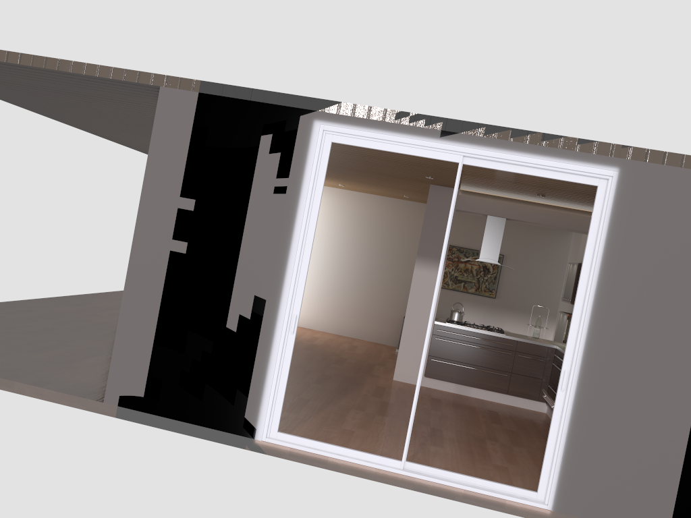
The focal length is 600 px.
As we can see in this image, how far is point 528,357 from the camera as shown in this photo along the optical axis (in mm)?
7778

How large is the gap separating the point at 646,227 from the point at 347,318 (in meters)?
7.25

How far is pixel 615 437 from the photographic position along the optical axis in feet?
14.6

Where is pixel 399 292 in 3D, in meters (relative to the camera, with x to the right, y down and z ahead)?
(0.99, 0.62, 11.06)

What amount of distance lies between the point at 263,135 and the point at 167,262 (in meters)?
1.32

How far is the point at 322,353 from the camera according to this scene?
9060mm

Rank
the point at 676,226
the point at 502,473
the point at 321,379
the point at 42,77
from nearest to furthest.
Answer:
the point at 676,226 < the point at 502,473 < the point at 42,77 < the point at 321,379

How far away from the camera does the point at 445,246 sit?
4668 mm

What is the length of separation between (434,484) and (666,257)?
7.99ft

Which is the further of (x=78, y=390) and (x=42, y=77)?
(x=42, y=77)

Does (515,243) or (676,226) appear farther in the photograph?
(515,243)

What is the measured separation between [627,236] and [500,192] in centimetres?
321

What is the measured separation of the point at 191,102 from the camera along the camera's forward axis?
494cm

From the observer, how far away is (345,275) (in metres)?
11.2

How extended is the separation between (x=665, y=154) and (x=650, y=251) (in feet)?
2.37

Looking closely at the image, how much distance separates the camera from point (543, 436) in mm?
6639

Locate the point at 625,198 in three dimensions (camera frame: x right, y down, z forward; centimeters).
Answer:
(208, -45, 445)

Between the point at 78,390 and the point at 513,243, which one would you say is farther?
the point at 513,243

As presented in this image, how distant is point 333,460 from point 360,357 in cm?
457

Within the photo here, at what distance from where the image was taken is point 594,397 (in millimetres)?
4476

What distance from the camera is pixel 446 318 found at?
10.9m

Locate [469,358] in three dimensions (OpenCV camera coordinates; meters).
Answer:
(1.64, 1.32, 7.91)

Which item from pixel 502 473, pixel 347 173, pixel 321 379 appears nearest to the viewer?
pixel 502 473
